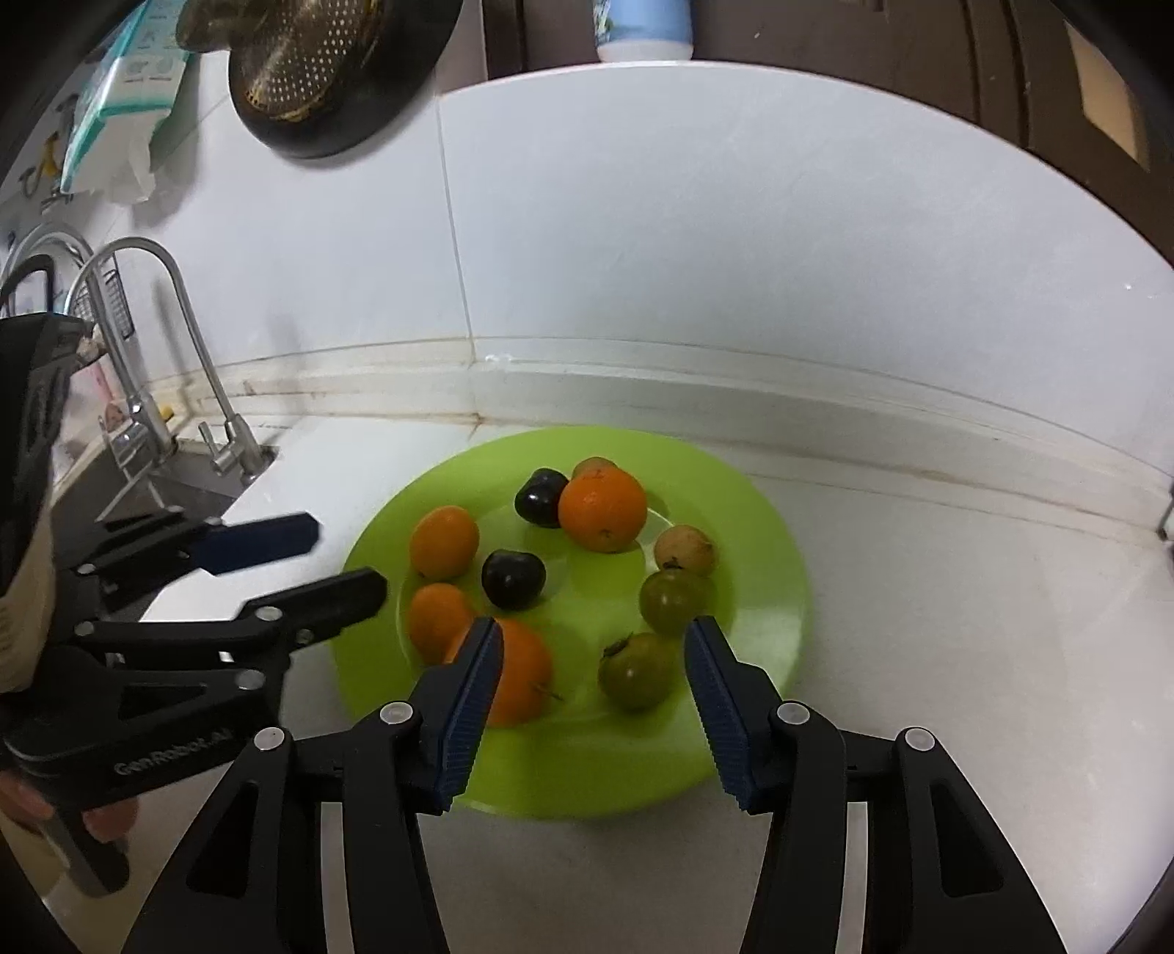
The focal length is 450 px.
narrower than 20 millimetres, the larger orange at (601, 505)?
no
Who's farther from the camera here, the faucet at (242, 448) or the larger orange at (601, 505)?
the faucet
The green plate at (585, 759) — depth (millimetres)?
139 millimetres
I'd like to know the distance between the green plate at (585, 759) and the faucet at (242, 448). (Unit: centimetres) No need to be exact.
38 centimetres
